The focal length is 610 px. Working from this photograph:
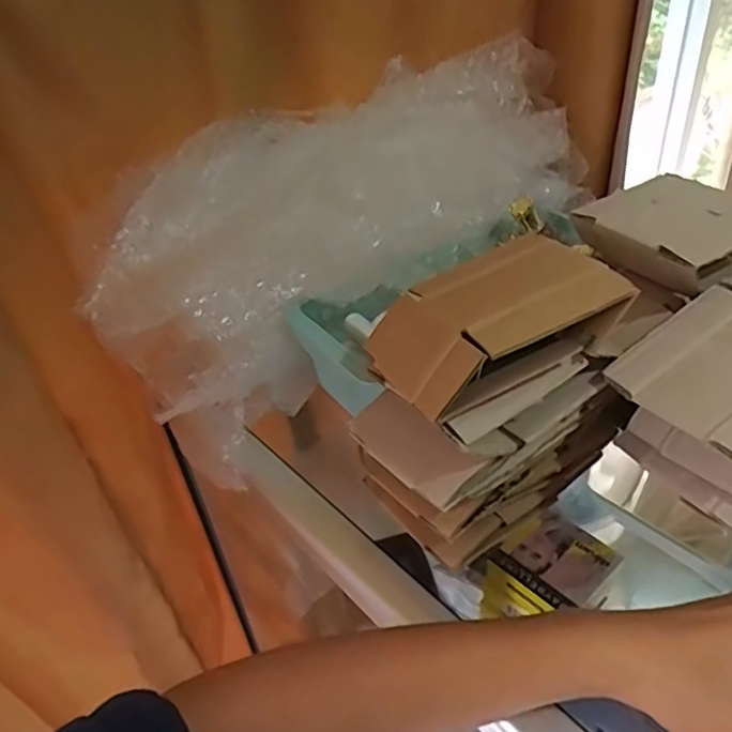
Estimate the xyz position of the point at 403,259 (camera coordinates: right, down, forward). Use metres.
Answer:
(0.033, -0.092, 0.529)

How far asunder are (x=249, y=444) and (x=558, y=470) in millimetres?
236

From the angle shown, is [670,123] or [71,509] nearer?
[71,509]

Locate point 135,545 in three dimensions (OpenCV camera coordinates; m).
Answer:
(-0.209, 0.163, 0.556)

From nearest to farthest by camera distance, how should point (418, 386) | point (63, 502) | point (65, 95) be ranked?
point (418, 386), point (65, 95), point (63, 502)

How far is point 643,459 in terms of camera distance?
0.377 meters

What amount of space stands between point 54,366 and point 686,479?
41.7cm

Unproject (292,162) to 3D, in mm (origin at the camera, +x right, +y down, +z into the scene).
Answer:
(-66, -184, 554)

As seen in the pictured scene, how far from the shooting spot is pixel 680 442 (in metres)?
0.363

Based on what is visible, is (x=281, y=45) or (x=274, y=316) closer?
(x=274, y=316)

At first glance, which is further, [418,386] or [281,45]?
[281,45]

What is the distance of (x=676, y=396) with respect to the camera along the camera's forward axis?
1.117 feet

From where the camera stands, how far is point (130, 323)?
1.520ft

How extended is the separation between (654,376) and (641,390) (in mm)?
13

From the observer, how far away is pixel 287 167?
55.0 centimetres

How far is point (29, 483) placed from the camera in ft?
1.365

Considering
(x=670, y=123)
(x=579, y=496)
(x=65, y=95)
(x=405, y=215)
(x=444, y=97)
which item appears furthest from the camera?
(x=670, y=123)

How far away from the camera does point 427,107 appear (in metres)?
0.612

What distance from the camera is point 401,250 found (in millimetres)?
528

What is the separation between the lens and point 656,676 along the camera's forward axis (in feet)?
0.939

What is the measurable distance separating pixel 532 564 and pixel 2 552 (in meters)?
0.421

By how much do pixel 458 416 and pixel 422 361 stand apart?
3.7cm

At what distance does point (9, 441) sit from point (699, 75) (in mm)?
1284
